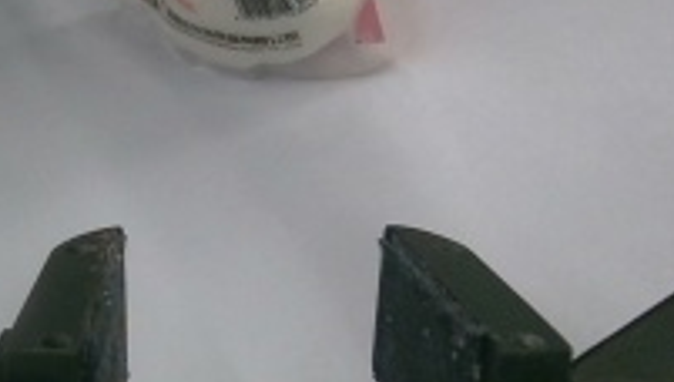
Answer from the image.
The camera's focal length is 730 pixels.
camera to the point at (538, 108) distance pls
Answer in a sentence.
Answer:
The picture puts the point at (538, 108) at a depth of 24.1 cm.
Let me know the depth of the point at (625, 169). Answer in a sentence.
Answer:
The z-distance from the camera to the point at (625, 169) is 22.5 cm.
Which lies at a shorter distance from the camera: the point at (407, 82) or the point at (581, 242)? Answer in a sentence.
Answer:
For the point at (407, 82) versus the point at (581, 242), closer to the camera is the point at (581, 242).
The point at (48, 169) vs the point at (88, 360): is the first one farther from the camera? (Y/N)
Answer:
Y
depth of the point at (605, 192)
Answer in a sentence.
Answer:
By my estimate, the point at (605, 192) is 22.1 cm from the camera.
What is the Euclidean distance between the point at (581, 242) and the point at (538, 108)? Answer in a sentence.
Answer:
The direct distance between the point at (581, 242) and the point at (538, 108) works out to 4.9 cm.
